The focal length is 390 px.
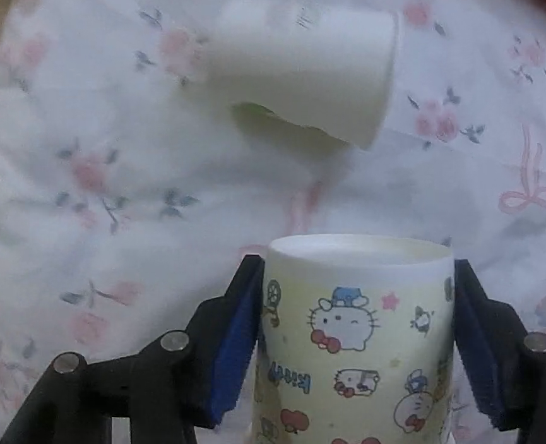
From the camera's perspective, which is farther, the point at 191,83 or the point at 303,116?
the point at 191,83

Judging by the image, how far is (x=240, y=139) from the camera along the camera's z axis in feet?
0.682

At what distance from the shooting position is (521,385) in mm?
63

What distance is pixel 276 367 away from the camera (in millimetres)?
96

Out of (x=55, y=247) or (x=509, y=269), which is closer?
(x=55, y=247)

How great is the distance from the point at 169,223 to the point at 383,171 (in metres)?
0.124

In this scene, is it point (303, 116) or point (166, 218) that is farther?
point (166, 218)

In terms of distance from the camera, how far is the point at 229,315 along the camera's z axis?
0.310 ft

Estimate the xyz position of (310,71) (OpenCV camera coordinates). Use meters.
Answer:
(0.014, -0.063, 0.154)

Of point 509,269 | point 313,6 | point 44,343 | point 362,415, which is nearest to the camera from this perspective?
point 362,415

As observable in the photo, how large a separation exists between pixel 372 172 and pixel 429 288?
0.138m

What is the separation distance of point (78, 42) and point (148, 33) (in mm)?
43

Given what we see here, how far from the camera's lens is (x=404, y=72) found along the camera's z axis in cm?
21.8

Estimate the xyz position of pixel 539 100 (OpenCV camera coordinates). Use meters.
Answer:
(0.194, -0.086, 0.226)

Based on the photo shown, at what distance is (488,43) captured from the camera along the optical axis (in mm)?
225

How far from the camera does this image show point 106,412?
0.257 feet

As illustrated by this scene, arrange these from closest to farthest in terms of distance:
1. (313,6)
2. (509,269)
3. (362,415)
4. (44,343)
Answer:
(362,415) < (313,6) < (44,343) < (509,269)

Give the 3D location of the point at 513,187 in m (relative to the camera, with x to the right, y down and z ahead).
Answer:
(0.158, -0.019, 0.221)

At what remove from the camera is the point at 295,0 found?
21.3cm

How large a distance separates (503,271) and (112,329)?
238 millimetres

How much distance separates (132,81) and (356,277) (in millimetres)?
177

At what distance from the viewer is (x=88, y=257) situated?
0.648 ft

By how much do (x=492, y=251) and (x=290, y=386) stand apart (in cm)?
18.8
